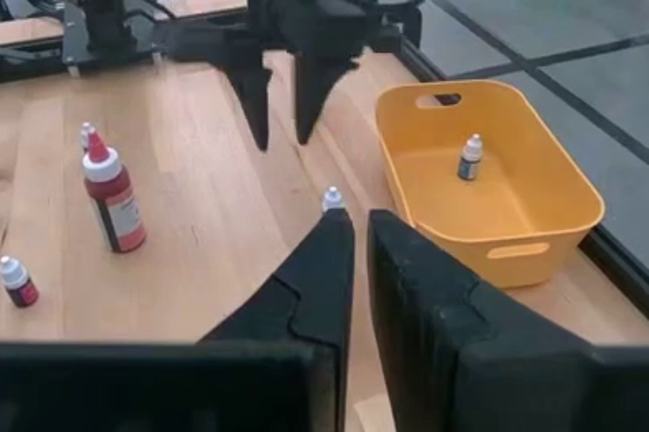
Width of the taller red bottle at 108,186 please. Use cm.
My estimate is 3.1 centimetres.

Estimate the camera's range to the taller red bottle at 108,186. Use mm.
Roughly 426 millimetres.

